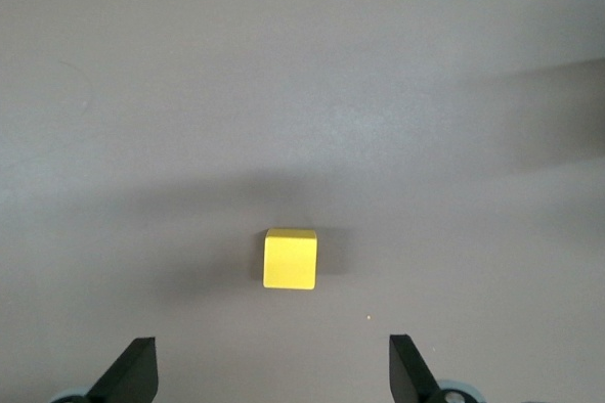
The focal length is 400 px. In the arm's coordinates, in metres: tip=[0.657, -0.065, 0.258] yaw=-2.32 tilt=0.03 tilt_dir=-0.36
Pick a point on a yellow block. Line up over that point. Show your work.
Yellow block: at (291, 249)
Going straight down, the gripper lands at: (288, 242)
Offset right in the image ≈ 0.002 m
Offset up in the image ≈ -0.006 m
Image right, in the arm's axes = (cos(yaw), sin(yaw)) = (cos(-2.32), sin(-2.32)) = (-0.681, -0.732)
Image up, in the arm's axes = (-sin(yaw), cos(yaw)) = (0.732, -0.681)
Move = offset right × image right + offset up × image up = 0.002 × (-0.681, -0.732) + (-0.006) × (0.732, -0.681) = (-0.006, 0.003) m
New position = tip + move = (0.657, -0.065) + (-0.006, 0.003) = (0.651, -0.062) m
Distance to move = √((-0.006)² + 0.003²) = 0.007 m
Lined up already (within 0.02 m)? 0.007 < 0.02, so yes
